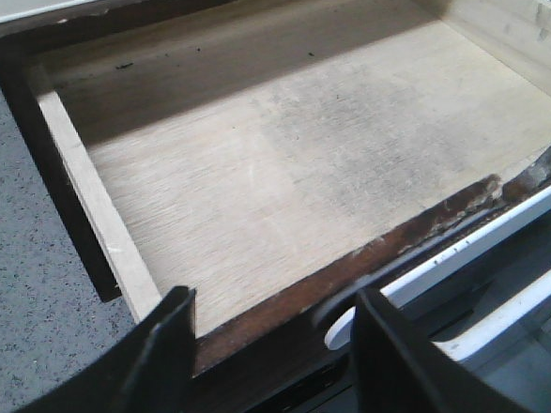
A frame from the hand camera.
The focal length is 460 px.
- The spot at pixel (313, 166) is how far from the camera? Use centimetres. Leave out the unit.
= 26.0
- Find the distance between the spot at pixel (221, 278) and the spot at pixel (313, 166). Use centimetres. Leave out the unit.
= 8.5
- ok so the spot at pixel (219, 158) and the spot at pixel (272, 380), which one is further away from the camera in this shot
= spot at pixel (219, 158)
